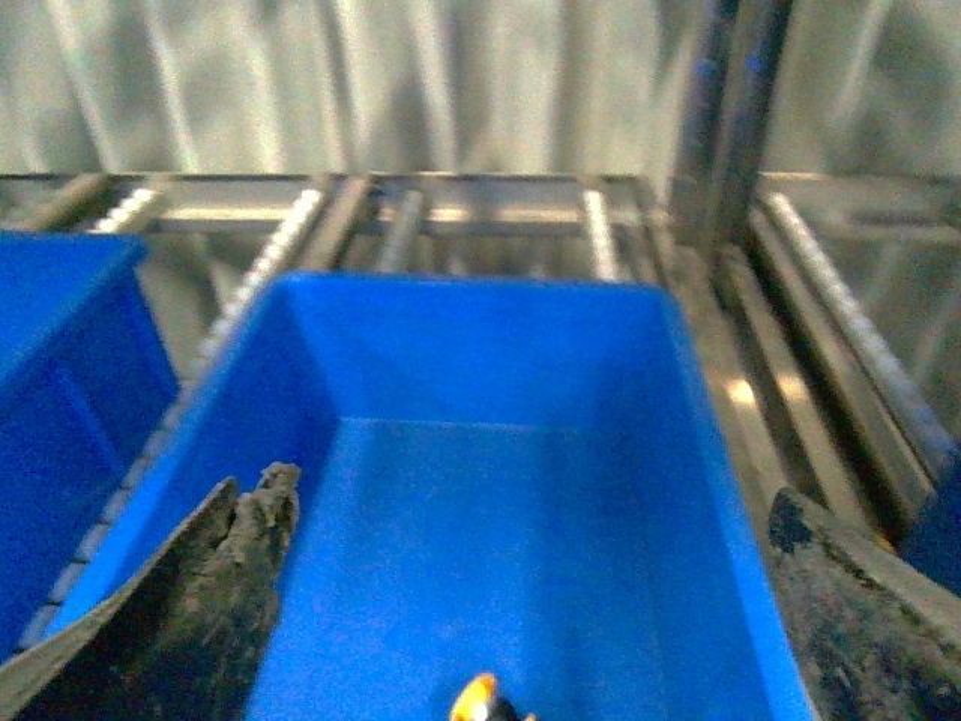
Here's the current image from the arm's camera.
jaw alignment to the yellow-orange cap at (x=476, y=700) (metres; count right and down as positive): [-0.011, 0.306]
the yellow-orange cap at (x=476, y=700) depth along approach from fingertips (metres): 0.147
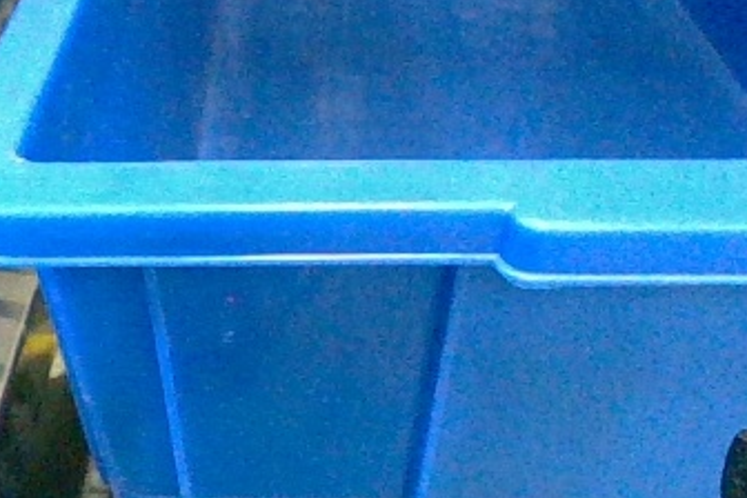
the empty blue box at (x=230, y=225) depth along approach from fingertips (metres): 0.074
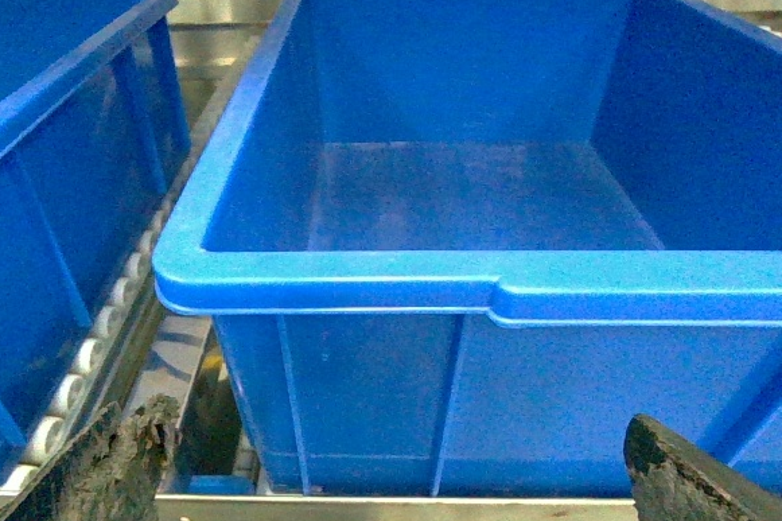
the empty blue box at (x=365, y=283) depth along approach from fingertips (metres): 0.076
